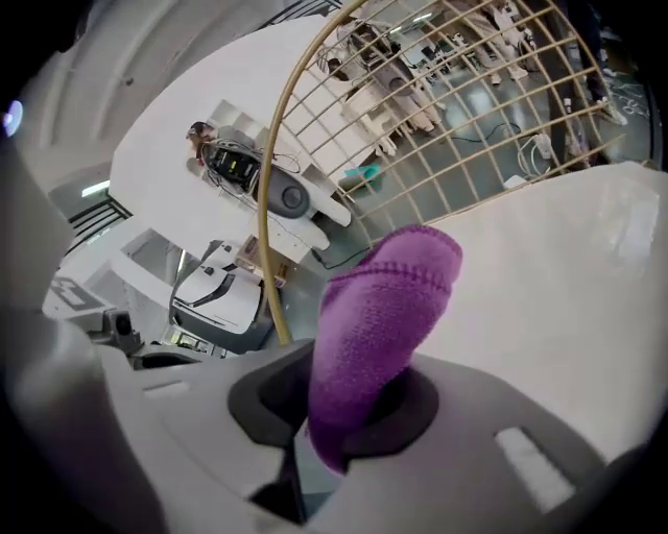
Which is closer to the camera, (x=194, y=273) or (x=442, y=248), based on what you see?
(x=442, y=248)

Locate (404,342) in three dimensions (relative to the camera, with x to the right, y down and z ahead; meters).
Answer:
(0.032, 0.038, 0.067)

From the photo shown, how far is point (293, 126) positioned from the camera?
138.8 cm

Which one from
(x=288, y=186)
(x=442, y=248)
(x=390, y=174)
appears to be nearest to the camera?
(x=442, y=248)

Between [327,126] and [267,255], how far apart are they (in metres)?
2.068

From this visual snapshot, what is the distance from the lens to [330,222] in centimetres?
174.6

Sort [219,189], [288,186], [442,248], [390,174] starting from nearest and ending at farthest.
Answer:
[442,248] → [288,186] → [390,174] → [219,189]

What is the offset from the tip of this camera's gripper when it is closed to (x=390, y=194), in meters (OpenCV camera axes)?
(0.420, -0.583, 1.013)

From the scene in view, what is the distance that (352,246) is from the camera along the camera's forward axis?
1148 mm

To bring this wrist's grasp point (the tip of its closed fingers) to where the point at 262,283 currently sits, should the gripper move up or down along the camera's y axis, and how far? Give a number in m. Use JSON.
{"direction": "down", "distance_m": 0.193}

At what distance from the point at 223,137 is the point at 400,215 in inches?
52.62

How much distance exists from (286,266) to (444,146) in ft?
6.834

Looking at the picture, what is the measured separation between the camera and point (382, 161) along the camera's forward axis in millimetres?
1618

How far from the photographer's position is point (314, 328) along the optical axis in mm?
1038

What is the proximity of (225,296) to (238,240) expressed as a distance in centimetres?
102.5

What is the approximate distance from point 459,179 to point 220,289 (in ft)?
6.460

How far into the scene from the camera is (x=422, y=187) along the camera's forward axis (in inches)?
34.92

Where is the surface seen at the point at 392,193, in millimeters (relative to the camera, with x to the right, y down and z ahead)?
(425, -532, 1103)

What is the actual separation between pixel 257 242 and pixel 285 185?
1.111 m

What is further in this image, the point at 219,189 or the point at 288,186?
the point at 219,189

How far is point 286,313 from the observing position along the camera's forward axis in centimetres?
142.8

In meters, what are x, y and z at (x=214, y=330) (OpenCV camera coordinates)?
(-1.182, 0.646, 1.226)

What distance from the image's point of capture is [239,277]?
1.574m

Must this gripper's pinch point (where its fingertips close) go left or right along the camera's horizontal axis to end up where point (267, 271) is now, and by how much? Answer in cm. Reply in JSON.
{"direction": "left", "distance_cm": 7.9}

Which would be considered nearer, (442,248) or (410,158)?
(442,248)

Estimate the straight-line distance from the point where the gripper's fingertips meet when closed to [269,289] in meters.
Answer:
0.108

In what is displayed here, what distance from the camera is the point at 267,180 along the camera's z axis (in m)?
0.187
